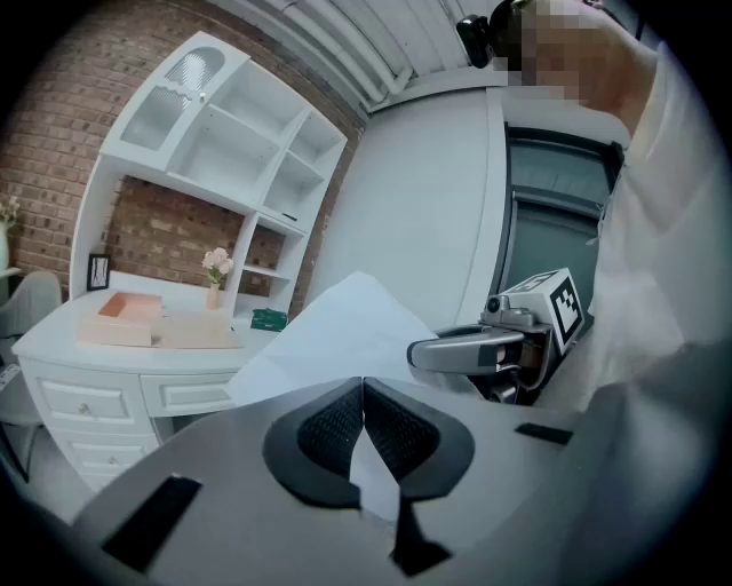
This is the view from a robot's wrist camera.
- Relative to the camera, is the spot at (x=386, y=238) nearer than the paper at (x=333, y=335)?
- no
- What's the camera depth reading for the spot at (x=329, y=280)?
- approximately 123 centimetres
- Where along the depth axis is the spot at (x=418, y=339), counting from the camera?
- approximately 16 centimetres
- How much is the distance from the spot at (x=263, y=337) to the paper at (x=333, y=335)?
- approximately 67 centimetres
- Depth estimate for the spot at (x=312, y=327), please.
- approximately 15 centimetres
- Next: the spot at (x=263, y=337) or the spot at (x=418, y=240), which is closer to the camera?
- the spot at (x=263, y=337)
- What distance is the spot at (x=420, y=238) from the camera at?
- approximately 88 centimetres
